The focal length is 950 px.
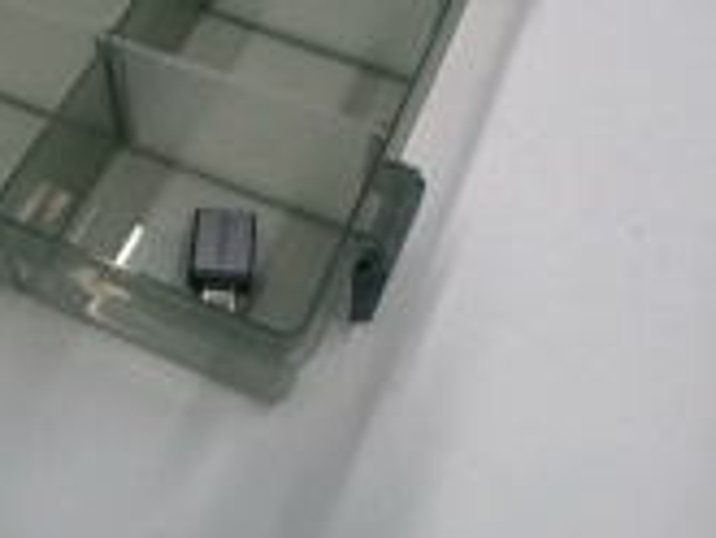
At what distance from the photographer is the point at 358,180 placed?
205 mm

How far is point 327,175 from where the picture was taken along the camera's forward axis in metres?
0.21

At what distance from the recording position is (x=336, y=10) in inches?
9.21

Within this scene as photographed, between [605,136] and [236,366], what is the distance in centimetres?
11.5

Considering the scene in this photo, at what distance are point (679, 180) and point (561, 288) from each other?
1.79 inches

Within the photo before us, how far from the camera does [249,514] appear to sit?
0.20 metres

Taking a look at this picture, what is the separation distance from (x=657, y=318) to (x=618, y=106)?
0.06 m

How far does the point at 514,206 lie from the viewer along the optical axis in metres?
0.24

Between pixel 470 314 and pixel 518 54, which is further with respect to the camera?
pixel 518 54

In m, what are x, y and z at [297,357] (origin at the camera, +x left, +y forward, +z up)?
(0.012, 0.173, -0.016)

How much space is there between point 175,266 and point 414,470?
6.9cm

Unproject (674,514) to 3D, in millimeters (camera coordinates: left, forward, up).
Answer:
(-64, 211, -50)

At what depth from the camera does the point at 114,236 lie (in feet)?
0.71

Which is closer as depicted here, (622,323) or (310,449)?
(310,449)

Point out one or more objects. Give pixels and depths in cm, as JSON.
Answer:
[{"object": "compartment box", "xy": [167, 62], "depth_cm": 19.3}, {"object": "small dark block", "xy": [223, 249], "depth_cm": 21.3}]

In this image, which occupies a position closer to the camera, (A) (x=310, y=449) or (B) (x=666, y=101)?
(A) (x=310, y=449)

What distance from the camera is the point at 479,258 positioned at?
231 millimetres

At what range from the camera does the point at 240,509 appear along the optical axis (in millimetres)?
198
